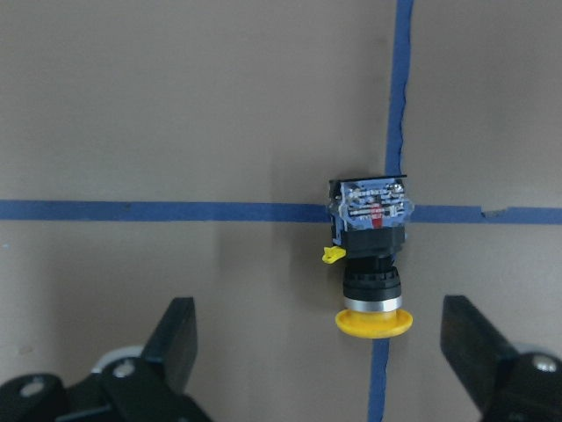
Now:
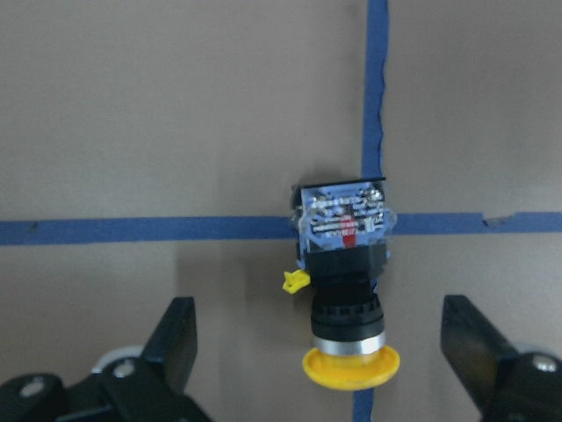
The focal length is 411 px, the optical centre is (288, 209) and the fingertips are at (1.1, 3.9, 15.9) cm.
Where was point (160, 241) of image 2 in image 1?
[224, 221]
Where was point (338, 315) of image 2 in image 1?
[366, 280]
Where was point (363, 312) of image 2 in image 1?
[386, 279]
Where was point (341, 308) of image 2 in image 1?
[369, 275]
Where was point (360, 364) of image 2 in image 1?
[382, 319]
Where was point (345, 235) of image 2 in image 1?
[374, 218]
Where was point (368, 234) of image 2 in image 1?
[392, 218]
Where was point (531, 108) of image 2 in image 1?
[524, 123]
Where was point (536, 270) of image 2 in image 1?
[524, 254]
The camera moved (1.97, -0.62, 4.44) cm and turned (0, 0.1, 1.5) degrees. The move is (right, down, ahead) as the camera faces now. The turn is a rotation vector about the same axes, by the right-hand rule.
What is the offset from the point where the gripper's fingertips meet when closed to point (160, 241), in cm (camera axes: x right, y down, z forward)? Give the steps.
Same point in image 1: (224, 221)
Lens distortion: small
Corrected for the turn = (224, 221) rotated by (0, -0.1, -1.5) degrees = (224, 223)
Disparity in x = 224 - 160 = 64 px
Pixels from centre = 224 - 288 = -64 px
Depth = (focal length × move right - pixels from centre × move ahead) / disparity = (411 × 1.97 - (-64) × 4.44) / 64 = (809.67 - (-284.16)) / 64 = 1093.83 / 64 = 17.1 cm
Right of the camera = (x - centre x) × depth / focal length = (160 - 288) × 17.1 / 411 = -5.3 cm
Down from the camera = (y - centre y) × depth / focal length = (241 - 209) × 17.1 / 411 = 1.3 cm
Offset = (right, down, depth) - fingertips = (-5.3, 1.3, 17.1) - (1.1, 3.9, 15.9) = (-6.4, -2.6, 1.2) cm
If I closed now, would that point be between the fingertips? no
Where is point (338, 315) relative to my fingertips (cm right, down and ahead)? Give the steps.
Same point in image 1: (366, 280)
Lens distortion: small
Corrected for the turn = (366, 280) rotated by (0, -0.1, -1.5) degrees = (367, 278)
Disparity in y = 278 - 315 = -37 px
Pixels from centre = 278 - 209 = 69 px
Depth = (focal length × move down - pixels from centre × move ahead) / disparity = (411 × (-0.62) - 69 × 4.44) / (-37) = (-254.82 - 306.36) / (-37) = -561.18 / (-37) = 15.2 cm
Right of the camera = (x - centre x) × depth / focal length = (338 - 288) × 15.2 / 411 = 1.8 cm
Down from the camera = (y - centre y) × depth / focal length = (315 - 209) × 15.2 / 411 = 3.9 cm
Offset = (right, down, depth) - fingertips = (1.8, 3.9, 15.2) - (1.1, 3.9, 15.9) = (0.7, 0.0, -0.7) cm
If I closed now, would that point be between the fingertips? yes
